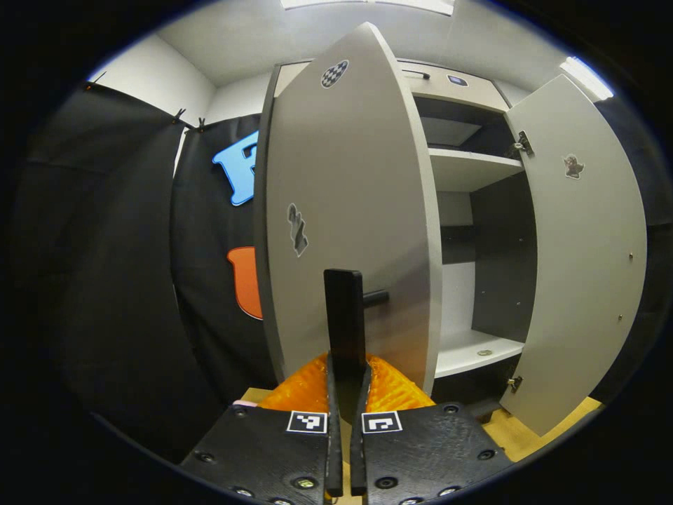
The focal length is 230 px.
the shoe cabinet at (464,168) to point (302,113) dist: 12.7 inches
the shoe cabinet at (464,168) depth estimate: 14.2 inches
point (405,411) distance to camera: 2.4 inches
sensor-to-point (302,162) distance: 8.5 inches
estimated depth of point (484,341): 17.2 inches
